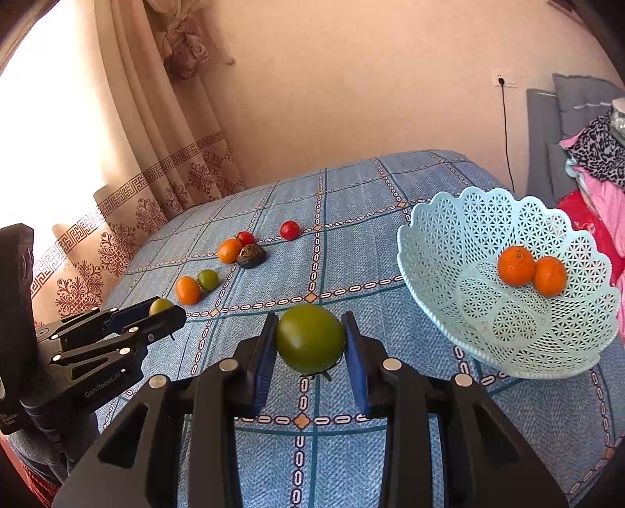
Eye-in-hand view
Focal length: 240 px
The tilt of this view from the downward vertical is 54°.
